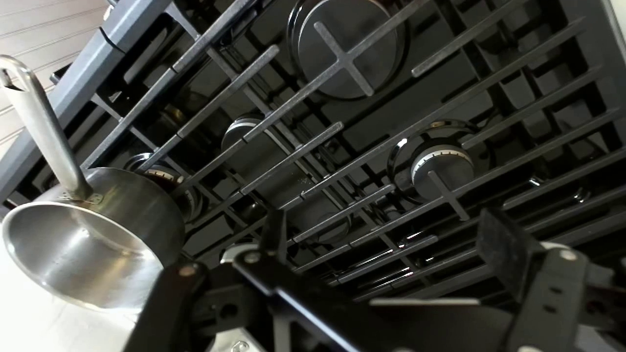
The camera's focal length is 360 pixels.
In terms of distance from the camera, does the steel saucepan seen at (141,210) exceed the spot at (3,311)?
No
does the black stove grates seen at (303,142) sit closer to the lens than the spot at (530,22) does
No
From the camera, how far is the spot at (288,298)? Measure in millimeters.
About 89 millimeters
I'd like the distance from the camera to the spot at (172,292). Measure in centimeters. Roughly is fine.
About 10 centimeters
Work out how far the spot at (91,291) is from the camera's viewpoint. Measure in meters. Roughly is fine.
About 0.47 meters
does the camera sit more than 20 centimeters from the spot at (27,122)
Yes
